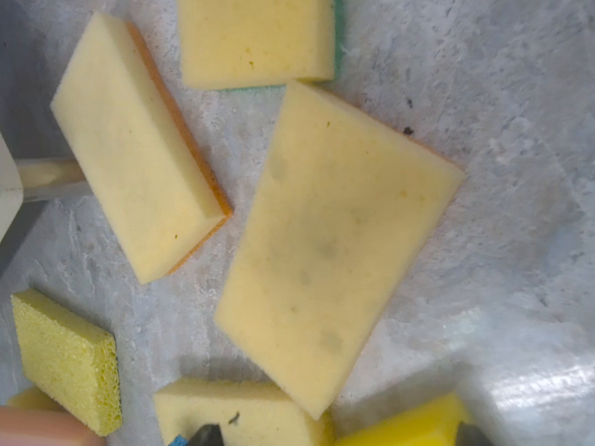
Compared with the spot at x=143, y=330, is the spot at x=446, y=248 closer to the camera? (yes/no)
Yes.
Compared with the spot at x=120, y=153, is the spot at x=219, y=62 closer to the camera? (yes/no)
Yes.
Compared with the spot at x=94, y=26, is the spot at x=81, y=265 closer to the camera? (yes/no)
No.
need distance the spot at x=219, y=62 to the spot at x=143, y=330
~184 mm.
